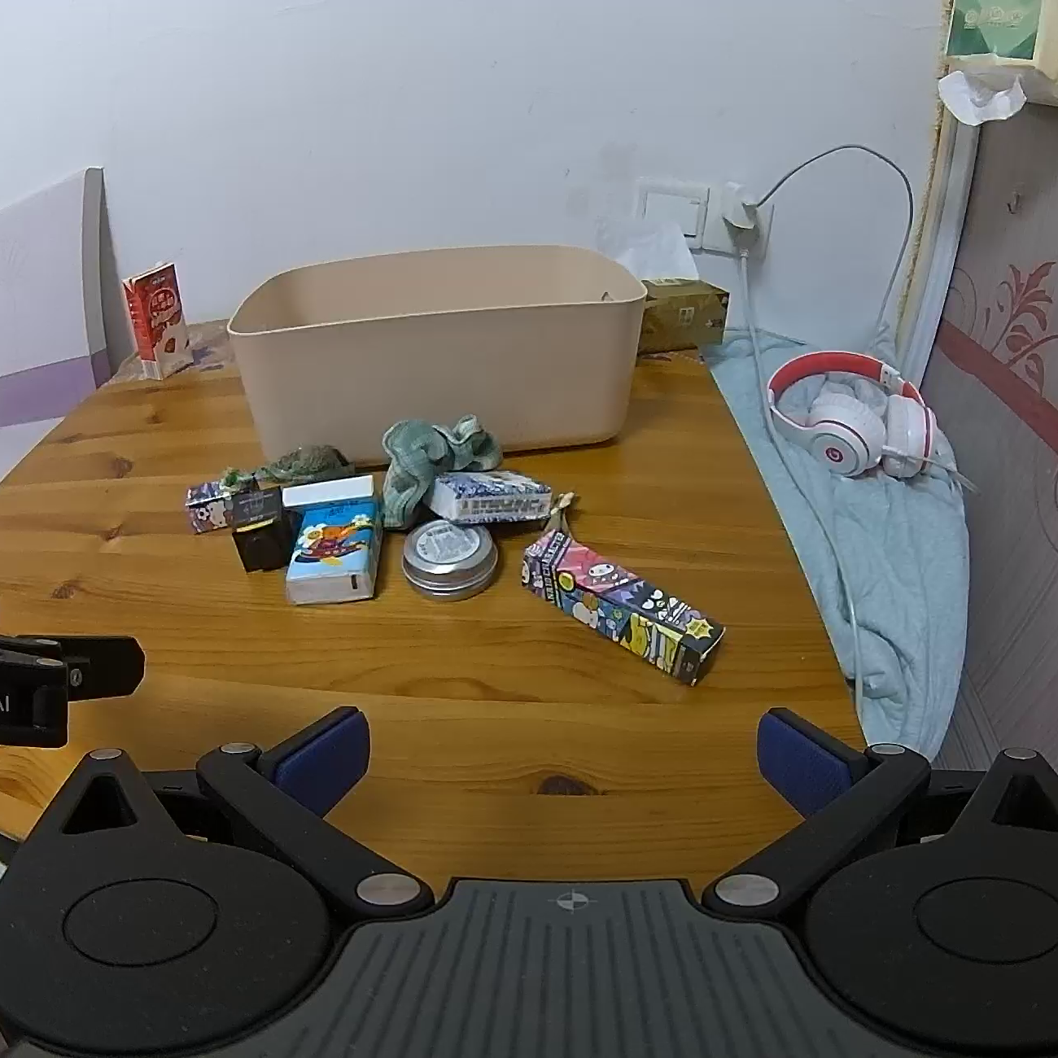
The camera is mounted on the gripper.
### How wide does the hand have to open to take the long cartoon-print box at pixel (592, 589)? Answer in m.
0.034 metres.

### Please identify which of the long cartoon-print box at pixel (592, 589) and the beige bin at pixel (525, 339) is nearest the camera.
The long cartoon-print box.

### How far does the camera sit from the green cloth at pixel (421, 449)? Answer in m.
0.333 metres.

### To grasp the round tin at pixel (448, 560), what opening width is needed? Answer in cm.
5.0 centimetres.

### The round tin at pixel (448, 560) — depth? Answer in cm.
31.5 centimetres.

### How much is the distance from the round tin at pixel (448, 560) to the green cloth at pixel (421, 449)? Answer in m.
0.068 metres.

